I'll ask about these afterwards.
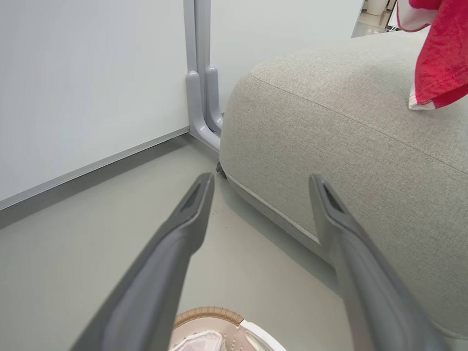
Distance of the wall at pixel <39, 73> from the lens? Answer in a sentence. I'd estimate 0.409m.
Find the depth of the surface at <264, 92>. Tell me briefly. 0.384m.
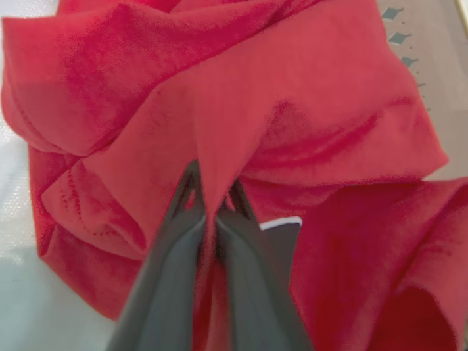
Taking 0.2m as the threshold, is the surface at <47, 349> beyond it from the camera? No
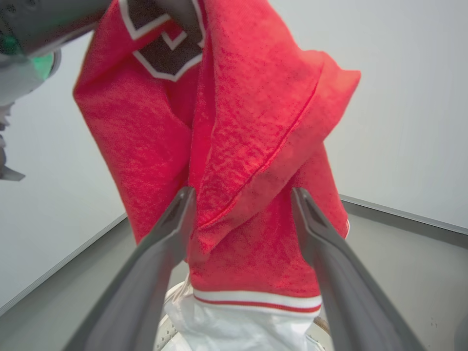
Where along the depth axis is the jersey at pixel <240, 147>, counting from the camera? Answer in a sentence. Its depth is about 0.108m.
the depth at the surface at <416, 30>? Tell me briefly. Roughly 0.438m from the viewpoint.
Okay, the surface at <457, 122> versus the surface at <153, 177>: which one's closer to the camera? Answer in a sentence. The surface at <153, 177> is closest.
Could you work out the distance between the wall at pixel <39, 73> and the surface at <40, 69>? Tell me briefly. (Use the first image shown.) Approximately 0.008m.
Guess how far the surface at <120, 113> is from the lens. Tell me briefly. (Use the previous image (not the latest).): 0.116m, roughly.
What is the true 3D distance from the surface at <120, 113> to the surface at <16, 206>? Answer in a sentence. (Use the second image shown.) The distance is about 0.074m.
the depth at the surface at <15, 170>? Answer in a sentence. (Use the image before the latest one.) Its depth is about 0.142m.
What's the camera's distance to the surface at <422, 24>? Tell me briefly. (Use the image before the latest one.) 0.150m, roughly.
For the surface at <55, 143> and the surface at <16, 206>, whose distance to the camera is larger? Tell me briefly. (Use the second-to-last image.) Probably the surface at <16, 206>.
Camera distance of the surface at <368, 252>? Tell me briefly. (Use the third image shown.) Close to 0.628m.
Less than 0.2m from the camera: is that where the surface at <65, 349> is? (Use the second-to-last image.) Yes
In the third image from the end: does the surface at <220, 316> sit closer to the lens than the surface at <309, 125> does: Yes
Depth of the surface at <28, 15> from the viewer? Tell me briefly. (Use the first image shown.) 0.358m from the camera.
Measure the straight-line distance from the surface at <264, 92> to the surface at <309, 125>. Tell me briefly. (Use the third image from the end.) Around 0.099m, point to point.
